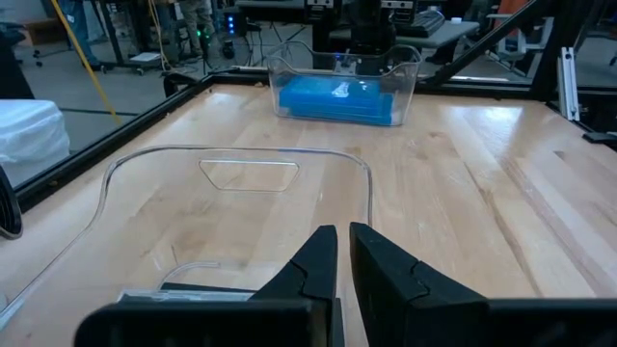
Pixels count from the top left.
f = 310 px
[INFO] 3D dist point (578,175) to point (174,294) (meters): 0.504
[INFO] spatial distance point (518,233) to point (52,309) (meters): 0.429
[INFO] straight-line distance point (190,35) to point (222,265) (meters): 4.195
